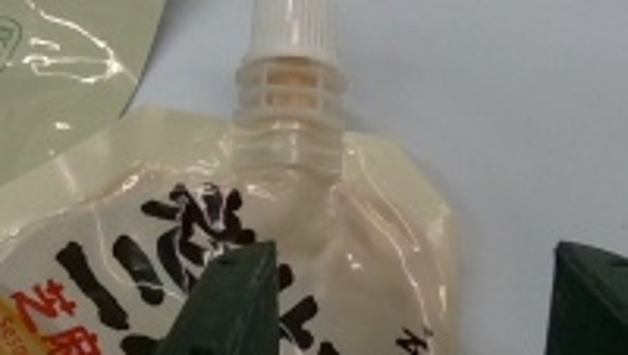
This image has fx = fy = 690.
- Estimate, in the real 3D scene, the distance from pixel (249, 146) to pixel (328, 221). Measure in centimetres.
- Looks like 2.4 centimetres.
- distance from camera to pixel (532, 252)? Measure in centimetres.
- It's about 14.0 centimetres away.
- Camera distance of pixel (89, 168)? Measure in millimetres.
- 151 millimetres from the camera.
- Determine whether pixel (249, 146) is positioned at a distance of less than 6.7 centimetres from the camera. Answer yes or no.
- no
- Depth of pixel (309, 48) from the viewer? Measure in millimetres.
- 151 millimetres, roughly.
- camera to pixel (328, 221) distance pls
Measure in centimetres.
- Pixel (328, 221) sits about 14.4 centimetres away.
